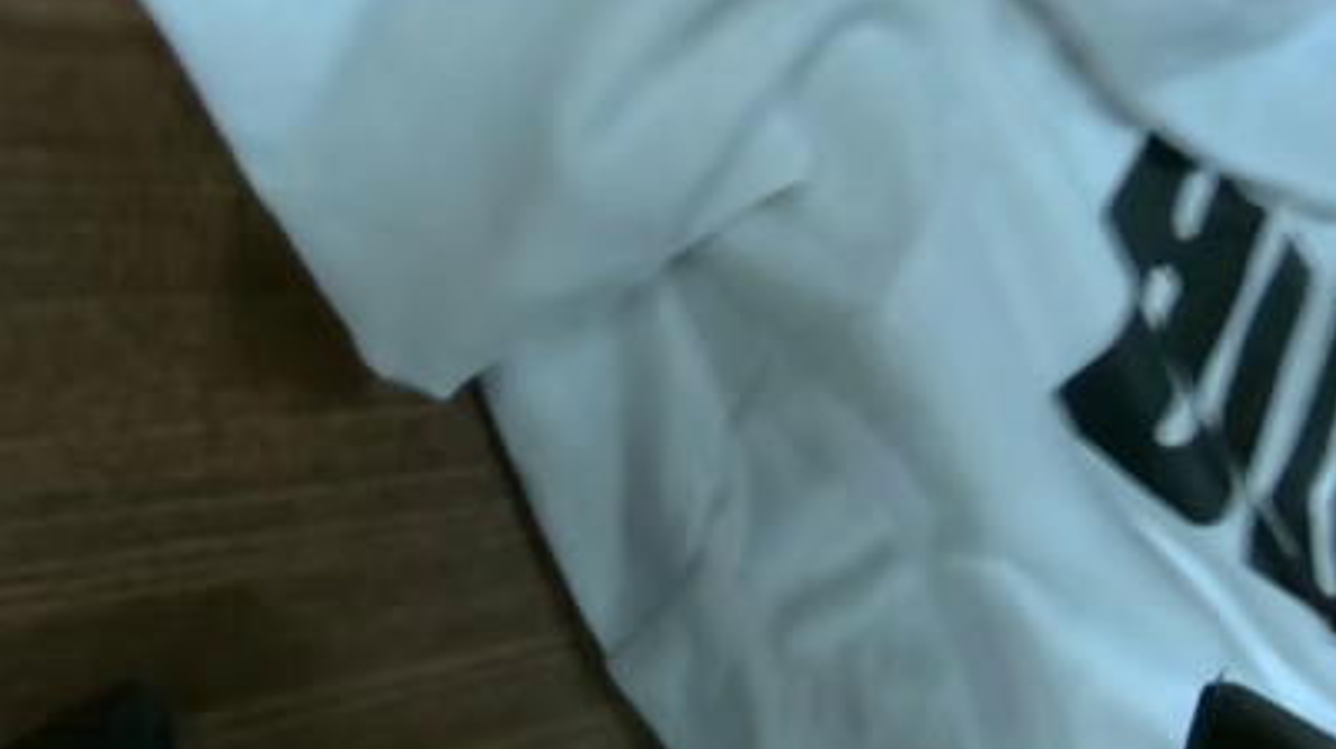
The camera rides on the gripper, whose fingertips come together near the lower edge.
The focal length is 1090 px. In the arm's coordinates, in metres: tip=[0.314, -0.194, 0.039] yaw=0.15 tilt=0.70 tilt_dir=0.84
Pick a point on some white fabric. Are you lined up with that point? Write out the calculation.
White fabric: at (697, 48)
Going straight down, the gripper lands at: (449, 600)
Offset right in the picture ≈ 0.038 m
Offset up in the picture ≈ 0.076 m
Picture right, in the arm's axes = (cos(yaw), sin(yaw)) = (cos(0.15), sin(0.15)) = (0.989, 0.149)
Picture up, in the arm's axes = (-sin(yaw), cos(yaw)) = (-0.149, 0.989)
Move = offset right × picture right + offset up × picture up = 0.038 × (0.989, 0.149) + 0.076 × (-0.149, 0.989) = (0.026, 0.081) m
Target = tip + move = (0.314, -0.194) + (0.026, 0.081) = (0.340, -0.113) m
Length of the move = √(0.026² + 0.081²) = 0.085 m
Lined up (within 0.02 m)? 0.085 ≥ 0.02, so no
